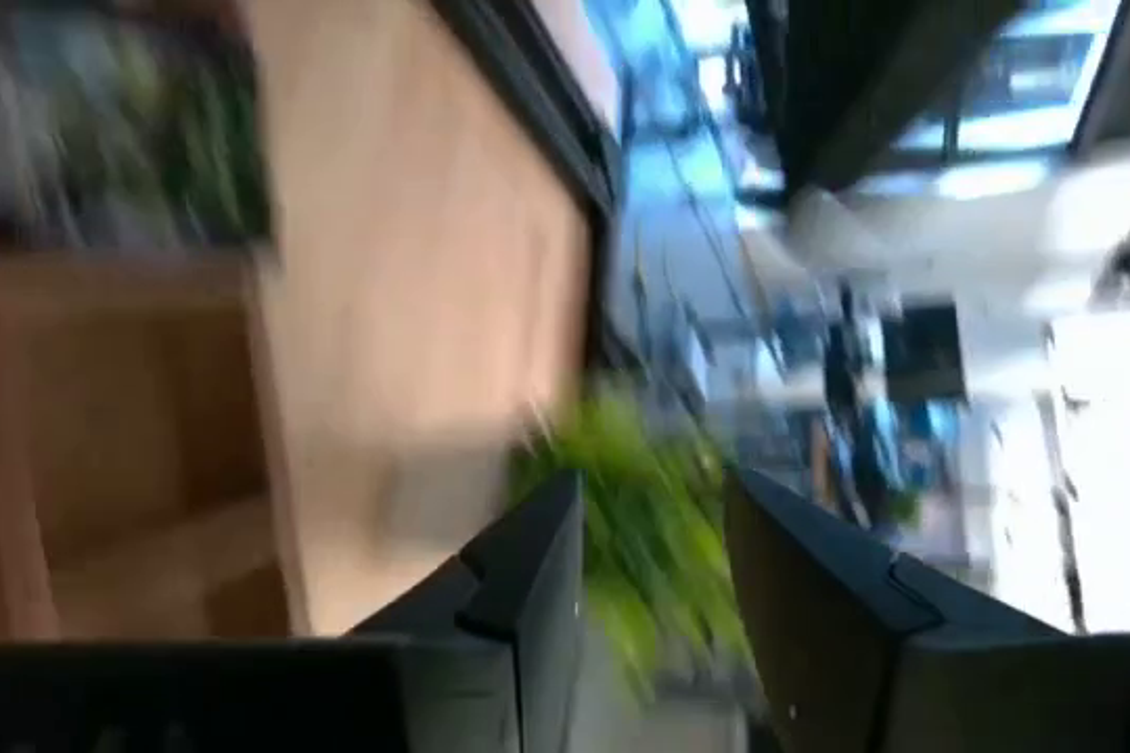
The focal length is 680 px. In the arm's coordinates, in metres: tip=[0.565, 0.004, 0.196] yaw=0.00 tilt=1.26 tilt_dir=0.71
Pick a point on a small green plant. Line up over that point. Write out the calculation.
Small green plant: pixel (656, 557)
Going straight down, the gripper lands at: (8, 530)
Gap right in the picture ≈ 0.161 m
Gap up in the picture ≈ 0.000 m
Picture right, in the arm's axes = (cos(yaw), sin(yaw)) = (cos(0.00), sin(0.00)) = (1.000, 0.000)
Picture up, in the arm's axes = (-sin(yaw), cos(yaw)) = (0.000, 1.000)
Move = gap right × picture right + gap up × picture up = 0.161 × (1.000, 0.000) + 0.000 × (0.000, 1.000) = (0.161, 0.000) m
New position = tip + move = (0.565, 0.004) + (0.161, 0.000) = (0.726, 0.004) m
Distance to move = √(0.161² + 0.000²) = 0.161 m
Already lined up (within 0.02 m)? 0.161 ≥ 0.02, so no
